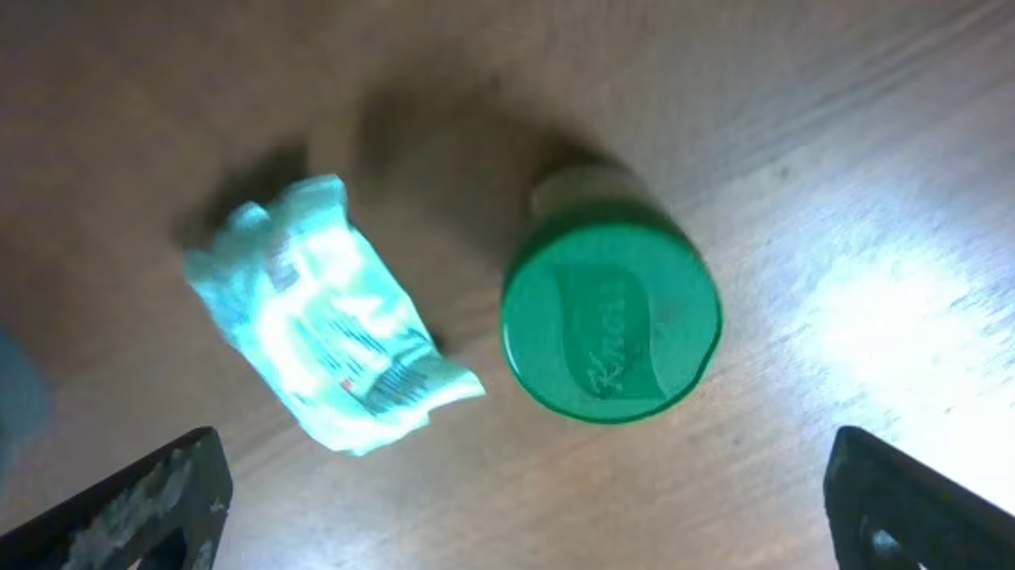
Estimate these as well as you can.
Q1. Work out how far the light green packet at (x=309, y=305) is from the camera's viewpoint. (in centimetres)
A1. 23.0 cm.

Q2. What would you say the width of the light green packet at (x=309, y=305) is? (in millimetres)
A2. 62 mm.

